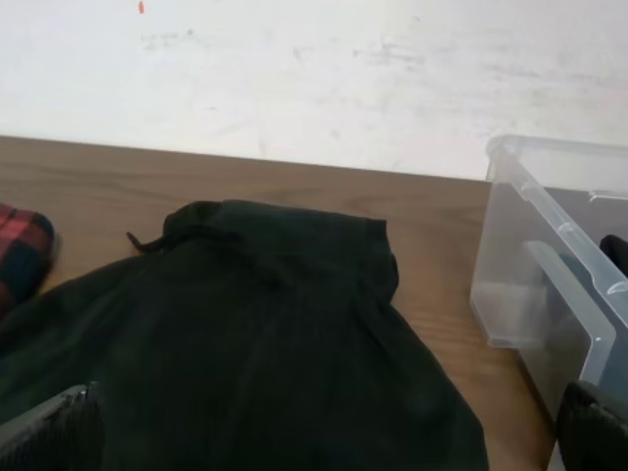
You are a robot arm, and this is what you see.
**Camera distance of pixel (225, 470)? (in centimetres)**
22 cm

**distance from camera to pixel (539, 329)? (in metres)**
0.31 m

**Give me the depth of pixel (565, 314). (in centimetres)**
27 cm

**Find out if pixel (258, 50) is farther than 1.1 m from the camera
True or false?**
false

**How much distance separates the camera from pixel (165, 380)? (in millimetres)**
254 mm

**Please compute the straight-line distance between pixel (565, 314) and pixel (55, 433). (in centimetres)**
27 cm

